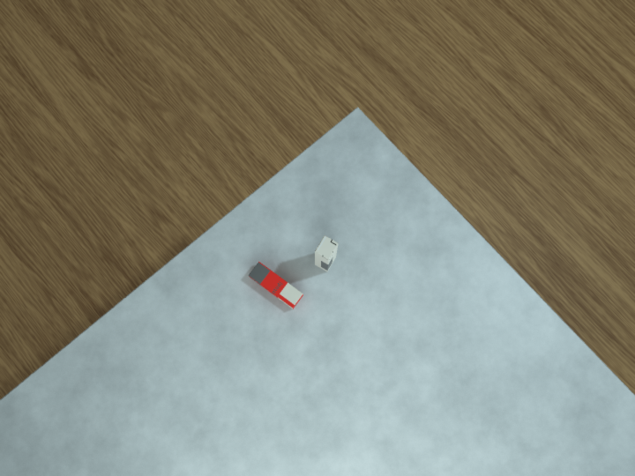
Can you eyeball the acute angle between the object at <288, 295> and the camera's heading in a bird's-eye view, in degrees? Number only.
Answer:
54
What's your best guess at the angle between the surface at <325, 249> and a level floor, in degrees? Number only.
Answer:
1
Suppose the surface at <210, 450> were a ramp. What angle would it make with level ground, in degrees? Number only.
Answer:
0
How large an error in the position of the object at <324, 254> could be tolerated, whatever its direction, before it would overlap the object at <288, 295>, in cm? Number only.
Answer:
5.1
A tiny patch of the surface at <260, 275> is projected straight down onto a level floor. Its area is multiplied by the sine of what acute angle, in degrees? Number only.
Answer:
89
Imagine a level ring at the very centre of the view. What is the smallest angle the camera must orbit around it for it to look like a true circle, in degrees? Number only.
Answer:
13
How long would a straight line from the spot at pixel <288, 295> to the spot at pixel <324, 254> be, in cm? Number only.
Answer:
11.4
